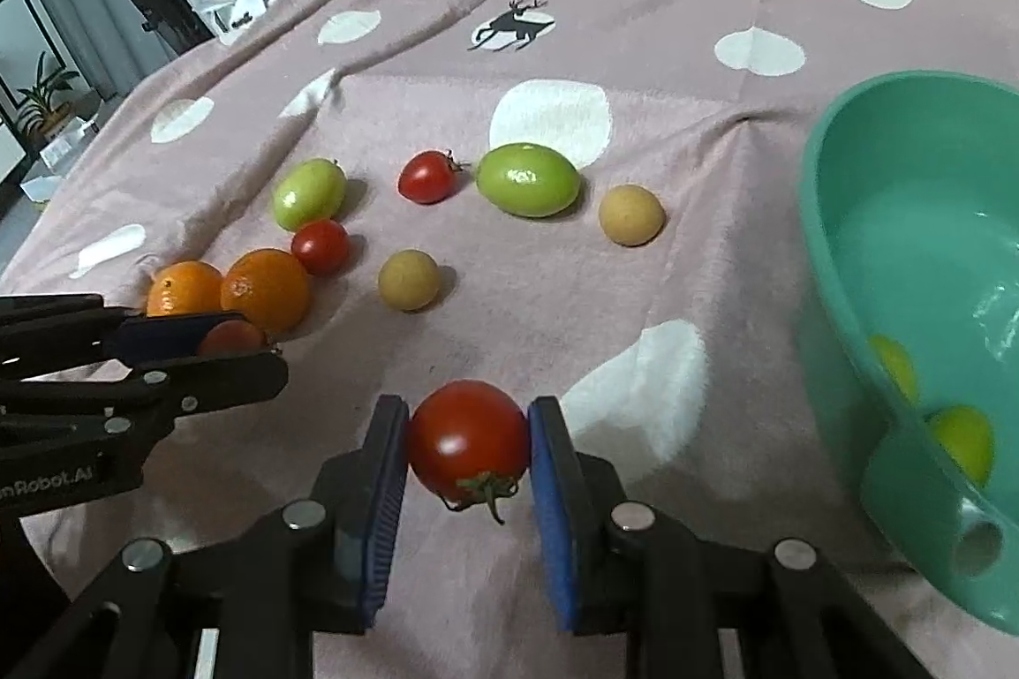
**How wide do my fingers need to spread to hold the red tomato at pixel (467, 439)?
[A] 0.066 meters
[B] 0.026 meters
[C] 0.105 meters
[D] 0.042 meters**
[B]

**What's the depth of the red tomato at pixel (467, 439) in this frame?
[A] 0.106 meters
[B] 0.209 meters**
[A]

